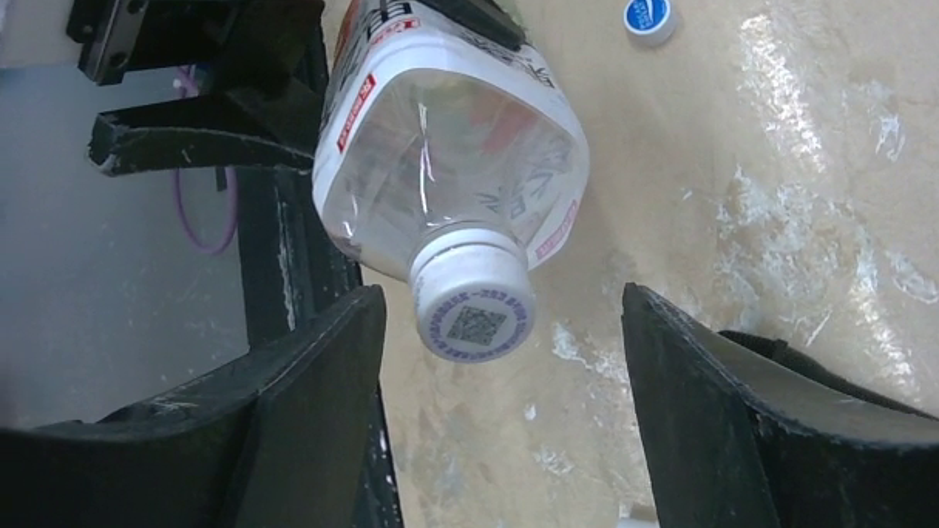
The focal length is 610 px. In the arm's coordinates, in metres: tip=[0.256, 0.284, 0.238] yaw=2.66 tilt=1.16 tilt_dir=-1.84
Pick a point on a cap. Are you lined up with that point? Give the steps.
Cap: at (471, 289)
Going straight down, the gripper lands at: (500, 298)
Offset right in the image ≈ -0.003 m
Offset up in the image ≈ 0.001 m
Image right, in the arm's axes = (cos(yaw), sin(yaw)) = (cos(2.66), sin(2.66)) = (-0.886, 0.463)
Image up, in the arm's axes = (-sin(yaw), cos(yaw)) = (-0.463, -0.886)
Move = offset right · image right + offset up · image up = -0.003 · (-0.886, 0.463) + 0.001 · (-0.463, -0.886) = (0.002, -0.002) m
Goal = tip + move = (0.256, 0.284) + (0.002, -0.002) = (0.258, 0.282) m
Distance to move = √(0.002² + (-0.002)²) = 0.003 m
Lined up (within 0.02 m)? 0.003 < 0.02, so yes
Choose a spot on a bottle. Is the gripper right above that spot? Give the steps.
Bottle: at (451, 165)
Going straight down, the gripper lands at: (500, 298)
Offset right in the image ≈ -0.016 m
Offset up in the image ≈ 0.037 m
Image right, in the arm's axes = (cos(yaw), sin(yaw)) = (cos(2.66), sin(2.66)) = (-0.886, 0.463)
Image up, in the arm's axes = (-sin(yaw), cos(yaw)) = (-0.463, -0.886)
Move = offset right · image right + offset up · image up = -0.016 · (-0.886, 0.463) + 0.037 · (-0.463, -0.886) = (-0.003, -0.040) m
Goal = tip + move = (0.256, 0.284) + (-0.003, -0.040) = (0.253, 0.244) m
Distance to move = √((-0.003)² + (-0.040)²) = 0.040 m
Lined up (within 0.02 m)? 0.040 ≥ 0.02, so no
